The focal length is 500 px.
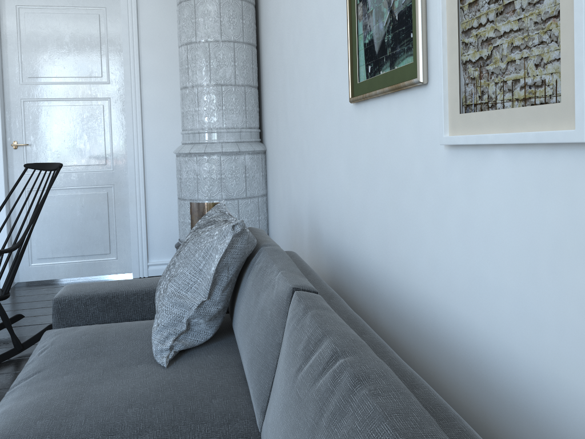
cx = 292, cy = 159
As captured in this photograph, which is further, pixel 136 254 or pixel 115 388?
pixel 136 254

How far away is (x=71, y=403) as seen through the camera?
1382 millimetres

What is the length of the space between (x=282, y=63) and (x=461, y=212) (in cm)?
214

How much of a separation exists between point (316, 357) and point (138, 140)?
3478mm

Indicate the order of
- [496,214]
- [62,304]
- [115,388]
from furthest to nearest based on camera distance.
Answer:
[62,304] → [115,388] → [496,214]

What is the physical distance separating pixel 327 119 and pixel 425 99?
91cm

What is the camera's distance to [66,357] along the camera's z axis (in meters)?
1.70

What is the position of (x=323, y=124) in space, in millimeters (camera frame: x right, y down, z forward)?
(137, -155, 2215)

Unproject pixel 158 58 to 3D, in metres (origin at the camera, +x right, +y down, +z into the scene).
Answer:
(-1.11, -0.84, 4.16)

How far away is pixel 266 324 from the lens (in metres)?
1.35

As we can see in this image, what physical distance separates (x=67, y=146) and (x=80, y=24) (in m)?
0.99

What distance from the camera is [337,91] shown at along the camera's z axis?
200 centimetres

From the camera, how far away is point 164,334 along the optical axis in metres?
1.64

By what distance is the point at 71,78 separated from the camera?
4082 millimetres

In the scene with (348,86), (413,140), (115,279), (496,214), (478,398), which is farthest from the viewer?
(115,279)

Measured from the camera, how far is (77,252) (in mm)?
4123

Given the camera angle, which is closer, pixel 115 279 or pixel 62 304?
pixel 62 304

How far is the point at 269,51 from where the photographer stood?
3519 mm

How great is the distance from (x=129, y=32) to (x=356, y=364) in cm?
380

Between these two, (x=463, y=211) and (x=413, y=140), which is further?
(x=413, y=140)

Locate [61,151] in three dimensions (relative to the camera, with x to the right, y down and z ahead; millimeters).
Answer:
(-1872, -63, 4074)

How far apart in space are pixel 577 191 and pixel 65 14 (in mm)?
4161

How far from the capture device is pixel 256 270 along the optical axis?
164 cm
